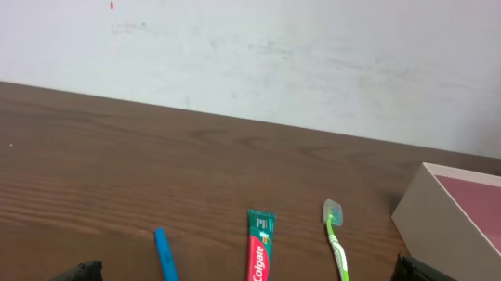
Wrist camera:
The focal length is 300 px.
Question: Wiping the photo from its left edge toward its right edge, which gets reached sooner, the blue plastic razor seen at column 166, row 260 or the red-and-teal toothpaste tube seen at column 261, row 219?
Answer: The blue plastic razor

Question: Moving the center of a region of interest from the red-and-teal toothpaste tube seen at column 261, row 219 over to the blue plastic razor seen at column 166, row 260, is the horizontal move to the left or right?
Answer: Left

